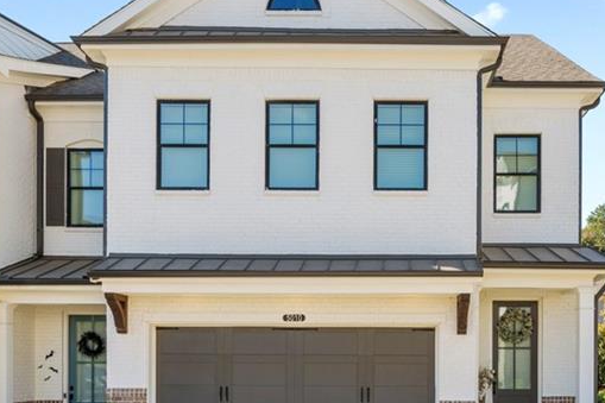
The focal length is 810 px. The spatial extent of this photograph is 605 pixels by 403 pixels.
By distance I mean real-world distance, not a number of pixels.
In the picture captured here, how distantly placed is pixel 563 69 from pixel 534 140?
5.46 feet

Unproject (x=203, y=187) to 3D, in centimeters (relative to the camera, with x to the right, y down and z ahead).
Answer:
(-172, -23, 1439)

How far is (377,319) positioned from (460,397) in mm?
1950

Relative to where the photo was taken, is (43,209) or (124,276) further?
(43,209)

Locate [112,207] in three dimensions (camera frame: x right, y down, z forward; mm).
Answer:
(-3319, 124, 14447)

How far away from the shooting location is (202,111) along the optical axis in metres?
14.5

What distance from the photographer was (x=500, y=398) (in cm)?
1520

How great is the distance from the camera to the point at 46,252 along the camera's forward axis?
15.9m

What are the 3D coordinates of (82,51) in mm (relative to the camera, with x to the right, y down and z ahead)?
(-3798, -2571, 14599)

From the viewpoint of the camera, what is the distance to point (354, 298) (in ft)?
45.4

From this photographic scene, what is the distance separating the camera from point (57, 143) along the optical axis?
633 inches

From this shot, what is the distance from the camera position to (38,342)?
15.5 metres

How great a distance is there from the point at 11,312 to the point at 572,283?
10.0 meters

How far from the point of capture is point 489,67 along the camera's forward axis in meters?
14.3

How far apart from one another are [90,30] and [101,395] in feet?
22.0

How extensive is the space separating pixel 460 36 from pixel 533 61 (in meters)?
3.70

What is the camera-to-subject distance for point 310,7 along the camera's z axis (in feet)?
49.4

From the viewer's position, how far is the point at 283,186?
47.1 ft

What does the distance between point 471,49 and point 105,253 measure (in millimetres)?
7280
